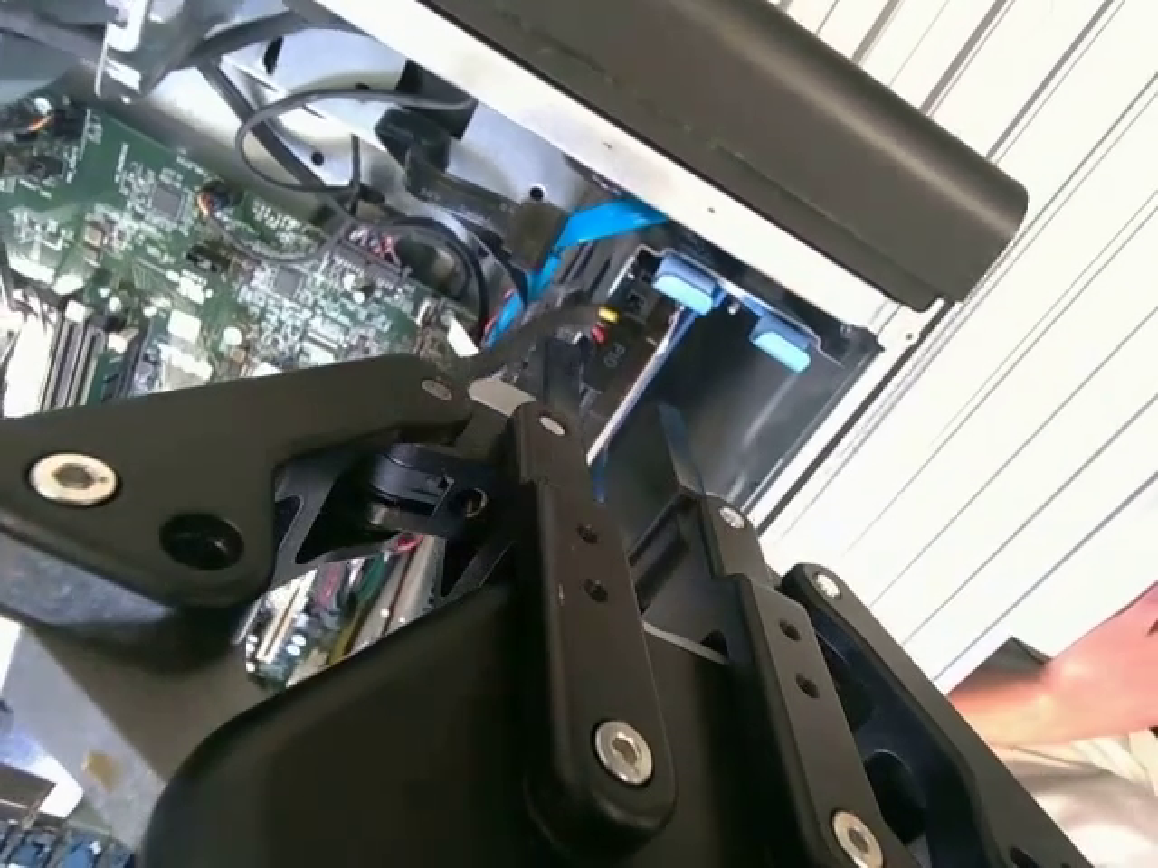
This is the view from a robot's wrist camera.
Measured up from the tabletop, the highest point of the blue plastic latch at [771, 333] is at 157 millimeters.
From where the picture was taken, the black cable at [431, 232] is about 313 millimeters away.
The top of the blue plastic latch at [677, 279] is 155 millimeters above the tabletop.
